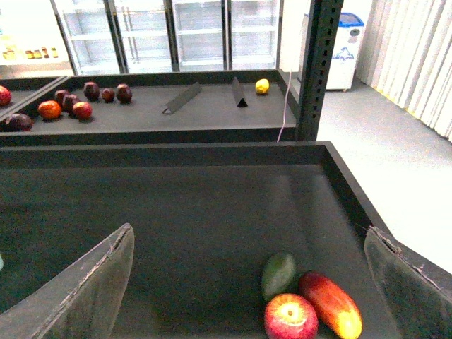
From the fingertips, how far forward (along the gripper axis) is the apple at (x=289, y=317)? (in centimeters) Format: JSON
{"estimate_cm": 18}
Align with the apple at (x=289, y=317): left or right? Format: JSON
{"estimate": "right"}
